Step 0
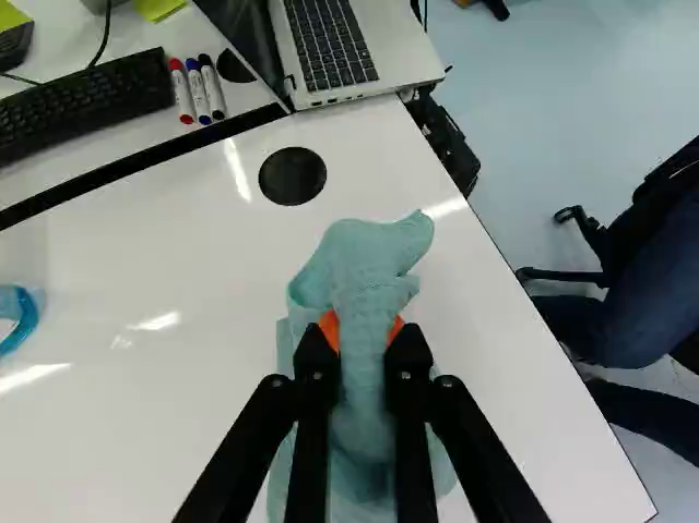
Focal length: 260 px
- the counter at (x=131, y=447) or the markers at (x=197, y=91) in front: The counter
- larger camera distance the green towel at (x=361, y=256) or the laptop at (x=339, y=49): The laptop
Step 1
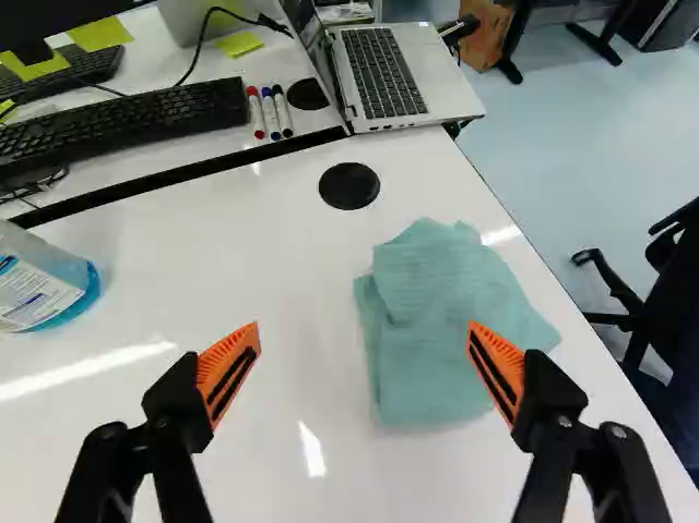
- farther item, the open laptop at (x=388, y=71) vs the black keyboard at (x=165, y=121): The open laptop
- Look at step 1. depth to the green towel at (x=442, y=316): 0.25 meters
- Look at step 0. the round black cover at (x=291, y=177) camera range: 0.34 meters
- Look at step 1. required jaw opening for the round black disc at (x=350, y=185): 0.09 meters
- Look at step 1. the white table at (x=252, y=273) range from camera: 0.32 meters
